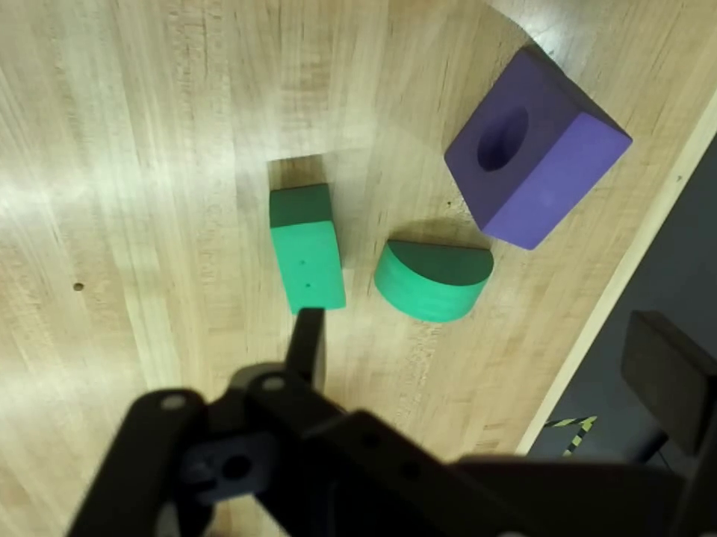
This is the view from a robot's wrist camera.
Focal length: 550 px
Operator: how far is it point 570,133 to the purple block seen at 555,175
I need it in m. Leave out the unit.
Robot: 0.022
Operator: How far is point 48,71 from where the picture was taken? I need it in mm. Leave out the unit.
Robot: 274
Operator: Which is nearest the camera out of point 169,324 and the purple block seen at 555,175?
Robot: purple block seen at 555,175
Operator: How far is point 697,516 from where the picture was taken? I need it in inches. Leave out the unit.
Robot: 2.8
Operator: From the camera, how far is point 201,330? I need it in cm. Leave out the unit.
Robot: 41.0
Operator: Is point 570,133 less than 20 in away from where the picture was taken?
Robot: yes
